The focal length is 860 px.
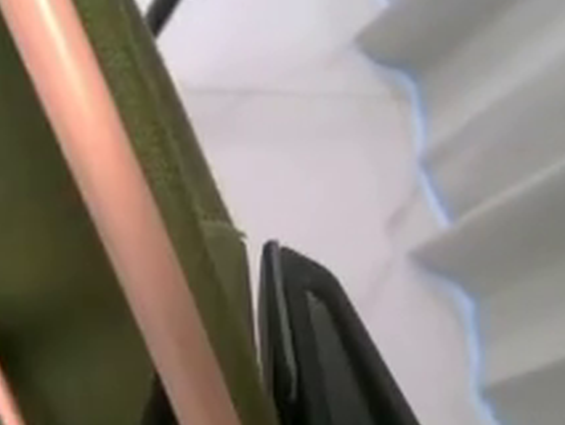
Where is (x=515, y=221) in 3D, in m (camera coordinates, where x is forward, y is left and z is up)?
(1.346, -0.345, -0.018)

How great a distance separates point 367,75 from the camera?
159.1cm

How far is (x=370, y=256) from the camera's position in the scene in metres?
1.44

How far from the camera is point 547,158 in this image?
53.17 inches

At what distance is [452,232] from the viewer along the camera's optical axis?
56.28 inches

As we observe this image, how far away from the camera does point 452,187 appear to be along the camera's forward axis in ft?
4.98

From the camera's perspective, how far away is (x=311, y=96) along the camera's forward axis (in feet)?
4.95

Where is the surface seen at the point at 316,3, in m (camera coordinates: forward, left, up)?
(1.595, -0.054, 0.368)

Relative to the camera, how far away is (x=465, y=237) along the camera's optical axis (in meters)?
1.42

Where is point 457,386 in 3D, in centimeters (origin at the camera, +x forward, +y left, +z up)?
(142.4, -28.1, -28.7)

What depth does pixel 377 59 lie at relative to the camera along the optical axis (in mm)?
1604

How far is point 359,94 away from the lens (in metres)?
1.56

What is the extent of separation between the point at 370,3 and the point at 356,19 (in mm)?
53
